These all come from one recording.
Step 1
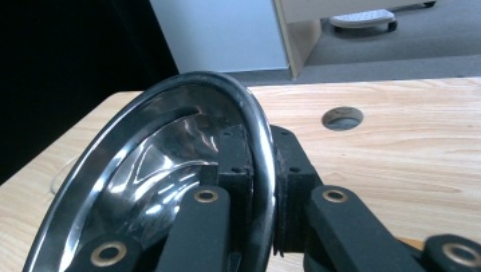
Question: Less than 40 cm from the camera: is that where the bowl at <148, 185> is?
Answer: yep

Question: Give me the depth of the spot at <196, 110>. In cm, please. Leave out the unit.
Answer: 17.5

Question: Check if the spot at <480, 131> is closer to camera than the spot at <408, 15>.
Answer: yep

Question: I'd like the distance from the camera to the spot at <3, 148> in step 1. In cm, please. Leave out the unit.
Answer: 118.2

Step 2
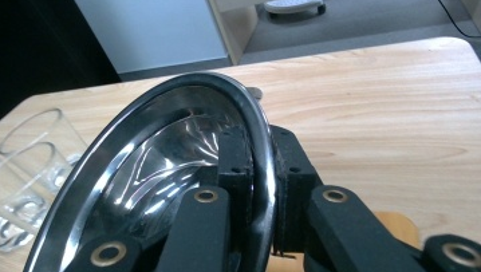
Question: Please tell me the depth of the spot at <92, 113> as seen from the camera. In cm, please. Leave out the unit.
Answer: 47.7

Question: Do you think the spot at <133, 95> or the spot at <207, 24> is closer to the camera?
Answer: spot at <133, 95>

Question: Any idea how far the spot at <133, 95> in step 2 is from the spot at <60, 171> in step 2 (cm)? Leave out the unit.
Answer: 24.2

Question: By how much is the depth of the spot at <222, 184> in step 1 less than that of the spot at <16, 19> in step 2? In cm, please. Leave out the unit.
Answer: 127.8

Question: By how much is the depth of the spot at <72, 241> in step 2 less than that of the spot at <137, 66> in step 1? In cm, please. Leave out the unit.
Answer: 146.4

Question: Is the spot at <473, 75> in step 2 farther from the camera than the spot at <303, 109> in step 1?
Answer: nope

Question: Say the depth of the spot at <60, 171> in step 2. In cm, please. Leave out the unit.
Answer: 25.7

